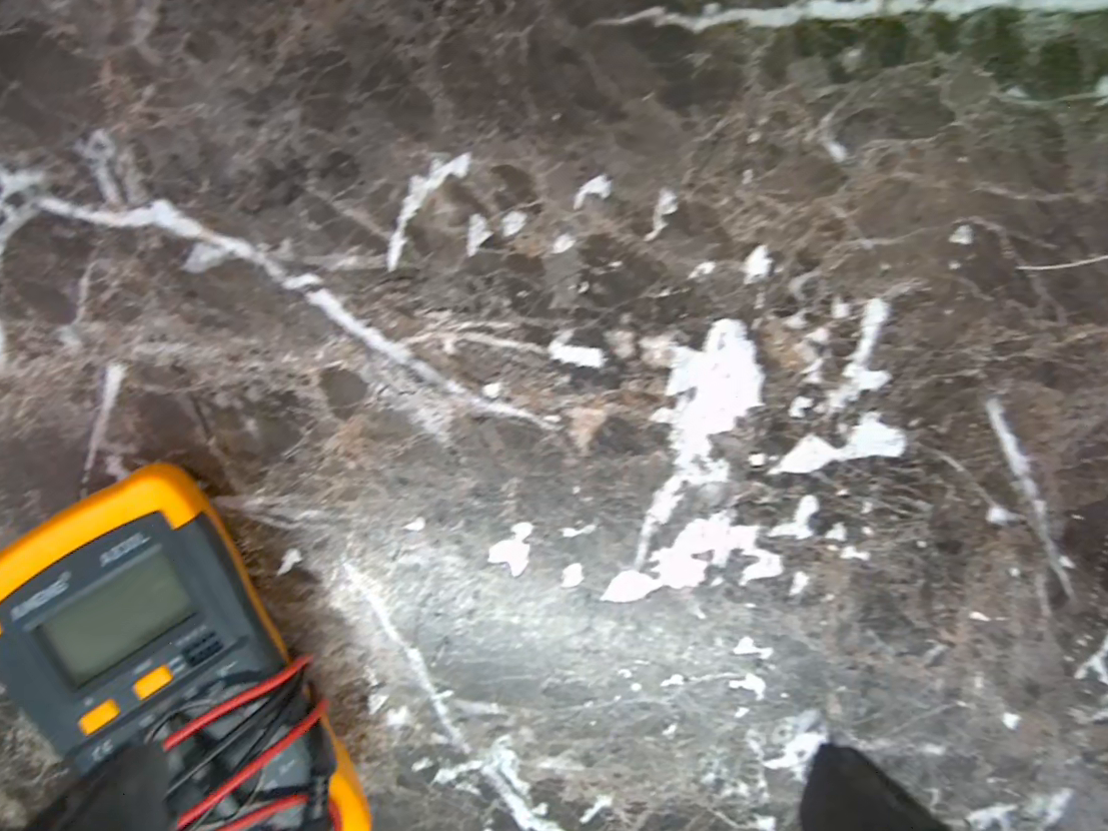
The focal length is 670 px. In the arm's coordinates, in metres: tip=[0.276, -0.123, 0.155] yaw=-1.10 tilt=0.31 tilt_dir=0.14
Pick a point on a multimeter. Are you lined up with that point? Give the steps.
Multimeter: pixel (115, 621)
Where the gripper would land: (442, 478)
Gap right in the picture ≈ -0.102 m
Gap up in the picture ≈ -0.030 m
Picture right, in the arm's axes = (cos(yaw), sin(yaw)) = (cos(-1.10), sin(-1.10)) = (0.454, -0.891)
Picture up, in the arm's axes = (-sin(yaw), cos(yaw)) = (0.891, 0.454)
Move = gap right · picture right + gap up · picture up = -0.102 · (0.454, -0.891) + (-0.030) · (0.891, 0.454) = (-0.073, 0.077) m
Goal = tip + move = (0.276, -0.123) + (-0.073, 0.077) = (0.203, -0.046) m
Length of the move = √((-0.073)² + 0.077²) = 0.106 m
Lined up (within 0.02 m)? 0.106 ≥ 0.02, so no
